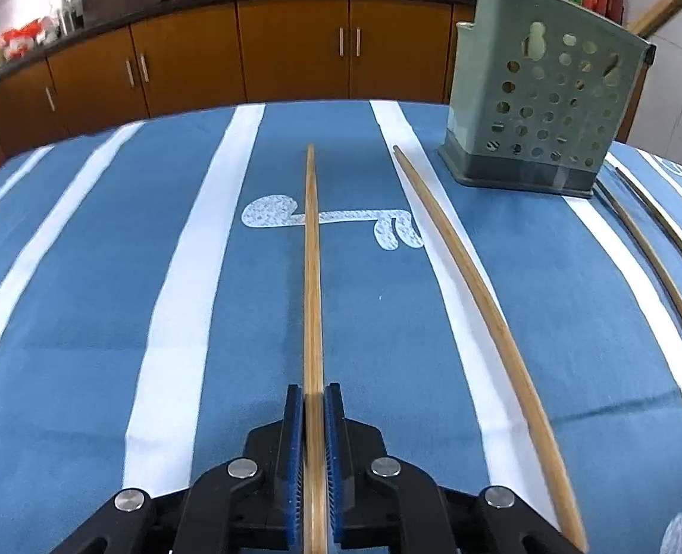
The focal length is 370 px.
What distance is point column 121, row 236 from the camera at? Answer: about 0.192 metres
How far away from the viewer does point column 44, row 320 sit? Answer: about 0.145 metres
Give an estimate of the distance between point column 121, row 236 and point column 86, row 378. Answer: about 0.098 metres
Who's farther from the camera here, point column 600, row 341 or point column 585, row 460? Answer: point column 600, row 341
